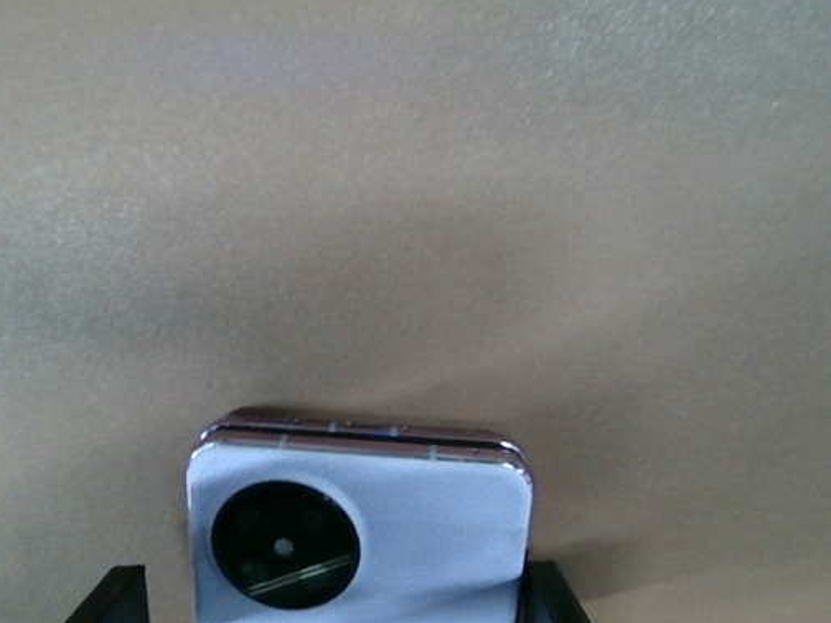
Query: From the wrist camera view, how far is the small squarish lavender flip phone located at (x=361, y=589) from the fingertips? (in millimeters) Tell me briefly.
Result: Approximately 26 millimeters.
